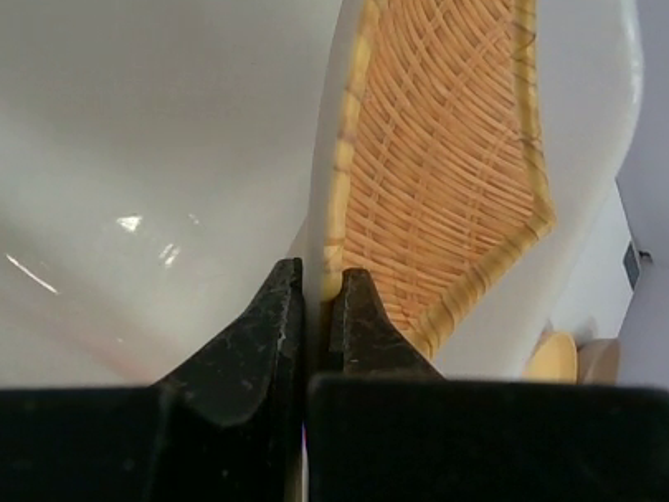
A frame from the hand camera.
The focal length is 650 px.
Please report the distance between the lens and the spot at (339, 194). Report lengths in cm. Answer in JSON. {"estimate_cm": 11.8}
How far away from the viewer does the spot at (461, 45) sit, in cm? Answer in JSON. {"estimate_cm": 19.1}
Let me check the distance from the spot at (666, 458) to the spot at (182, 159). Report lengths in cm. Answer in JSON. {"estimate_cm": 27.0}
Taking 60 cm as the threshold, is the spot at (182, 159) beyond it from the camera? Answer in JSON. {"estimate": false}
